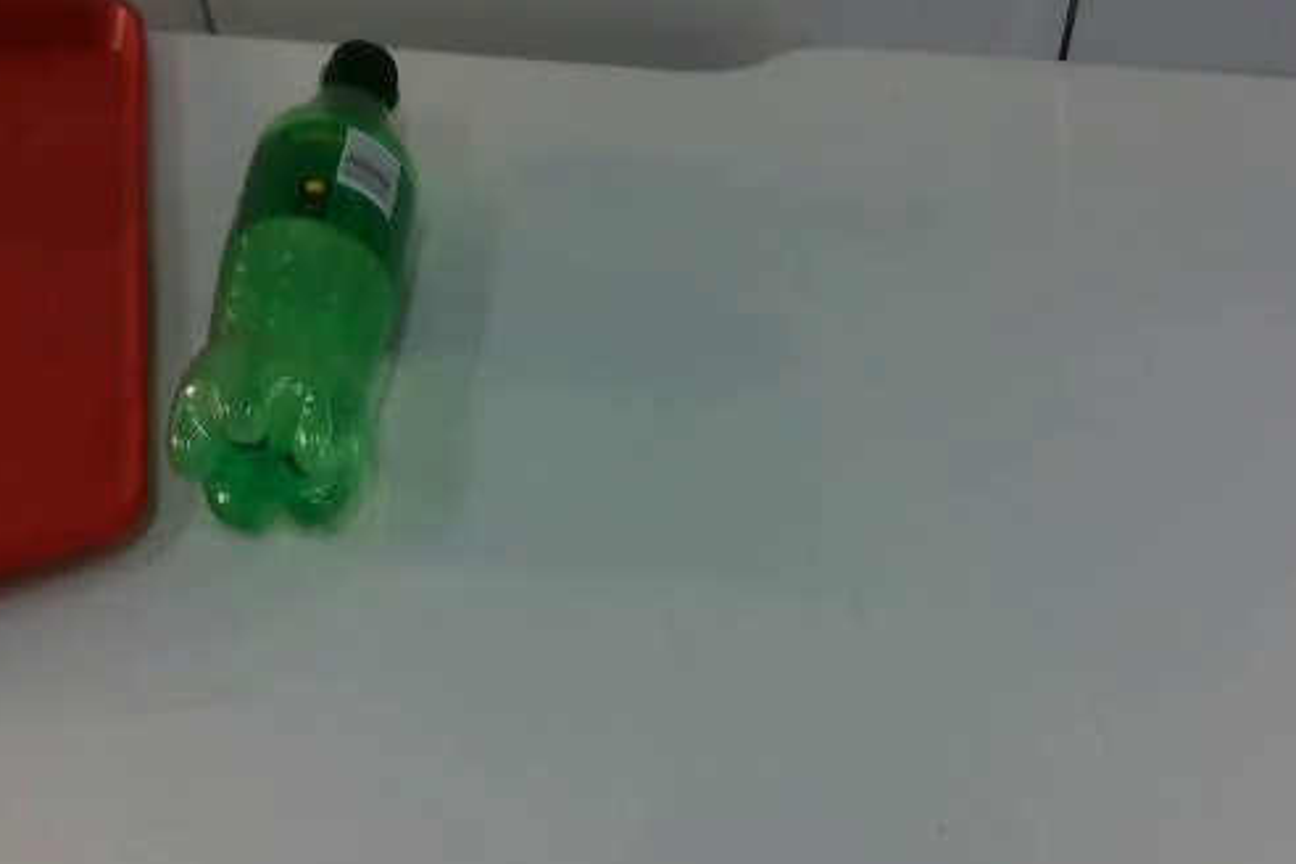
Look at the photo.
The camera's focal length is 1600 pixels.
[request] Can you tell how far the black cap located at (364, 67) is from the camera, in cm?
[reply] 63.3 centimeters
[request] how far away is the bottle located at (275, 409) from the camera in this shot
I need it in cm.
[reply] 49.3 centimeters
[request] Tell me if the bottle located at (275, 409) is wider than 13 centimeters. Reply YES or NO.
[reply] NO
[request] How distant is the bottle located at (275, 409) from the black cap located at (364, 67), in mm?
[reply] 209 millimeters
